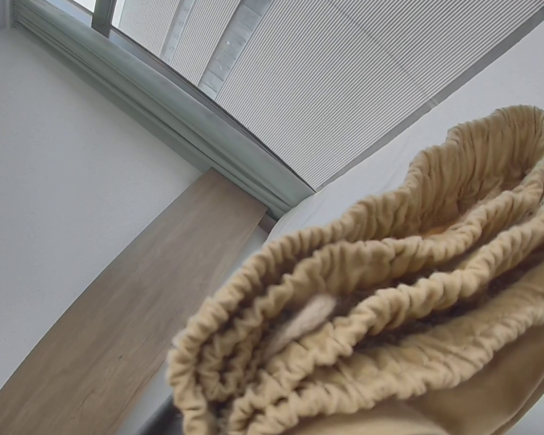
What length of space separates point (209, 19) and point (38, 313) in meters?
1.40

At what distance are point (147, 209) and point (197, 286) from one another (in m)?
0.43

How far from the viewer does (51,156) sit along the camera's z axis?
2.928 ft

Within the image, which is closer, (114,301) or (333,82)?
(114,301)

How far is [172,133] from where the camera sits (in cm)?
123.6

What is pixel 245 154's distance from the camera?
1185 mm

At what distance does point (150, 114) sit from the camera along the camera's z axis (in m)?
1.20

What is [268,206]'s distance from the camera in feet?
4.53

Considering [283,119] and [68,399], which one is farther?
[283,119]

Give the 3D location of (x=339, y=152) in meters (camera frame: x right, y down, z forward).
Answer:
(0.309, -0.294, 1.121)

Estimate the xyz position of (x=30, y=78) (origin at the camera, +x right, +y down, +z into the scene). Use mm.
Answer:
(-1372, -847, 964)

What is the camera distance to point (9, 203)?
27.56 inches

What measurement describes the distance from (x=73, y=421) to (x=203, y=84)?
153.4cm

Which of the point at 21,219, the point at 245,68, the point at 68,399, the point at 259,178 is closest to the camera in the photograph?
the point at 68,399

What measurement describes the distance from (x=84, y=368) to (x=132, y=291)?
32.5 cm

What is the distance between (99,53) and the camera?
40.11 inches

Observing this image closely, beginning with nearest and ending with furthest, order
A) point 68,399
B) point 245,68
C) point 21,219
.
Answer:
point 68,399
point 21,219
point 245,68

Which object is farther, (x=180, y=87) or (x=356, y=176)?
(x=180, y=87)

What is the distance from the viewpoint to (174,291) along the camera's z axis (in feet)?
3.00

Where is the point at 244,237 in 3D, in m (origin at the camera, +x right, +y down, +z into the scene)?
(-0.135, 0.096, 1.213)

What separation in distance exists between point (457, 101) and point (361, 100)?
393 millimetres

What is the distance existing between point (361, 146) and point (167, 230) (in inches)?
36.15

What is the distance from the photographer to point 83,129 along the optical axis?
1.05m
